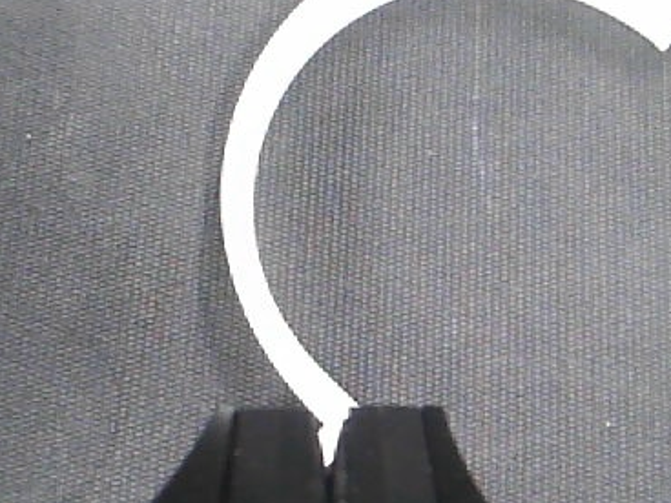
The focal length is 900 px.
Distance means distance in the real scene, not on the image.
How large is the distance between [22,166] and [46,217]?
0.056 feet

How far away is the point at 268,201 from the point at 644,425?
0.128 m

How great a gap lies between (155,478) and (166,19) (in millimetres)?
136

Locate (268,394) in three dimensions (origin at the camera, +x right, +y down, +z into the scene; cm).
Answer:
(-1.9, 4.1, 26.0)

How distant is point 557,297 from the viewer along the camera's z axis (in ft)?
0.895

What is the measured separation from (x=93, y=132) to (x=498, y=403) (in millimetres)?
144

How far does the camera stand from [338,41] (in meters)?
0.279

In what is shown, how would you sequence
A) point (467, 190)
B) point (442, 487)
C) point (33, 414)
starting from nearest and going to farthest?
1. point (442, 487)
2. point (33, 414)
3. point (467, 190)

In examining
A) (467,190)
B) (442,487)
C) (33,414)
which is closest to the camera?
(442,487)

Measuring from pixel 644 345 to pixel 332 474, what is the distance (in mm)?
200

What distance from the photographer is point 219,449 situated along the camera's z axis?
9.8cm

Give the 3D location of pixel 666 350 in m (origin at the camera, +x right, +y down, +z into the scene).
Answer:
(0.098, 0.029, 0.273)

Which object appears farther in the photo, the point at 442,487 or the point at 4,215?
the point at 4,215

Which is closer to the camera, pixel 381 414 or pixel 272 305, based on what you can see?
pixel 381 414

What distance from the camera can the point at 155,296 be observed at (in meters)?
0.262

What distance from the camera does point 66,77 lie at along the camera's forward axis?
0.882ft

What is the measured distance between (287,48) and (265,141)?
2.9 centimetres

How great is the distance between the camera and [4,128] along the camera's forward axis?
10.43 inches

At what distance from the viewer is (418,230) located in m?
0.272

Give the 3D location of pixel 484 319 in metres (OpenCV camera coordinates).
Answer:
(0.044, 0.020, 0.270)

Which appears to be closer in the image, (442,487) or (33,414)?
(442,487)

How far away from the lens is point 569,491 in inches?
10.41

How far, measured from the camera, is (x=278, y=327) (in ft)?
0.833
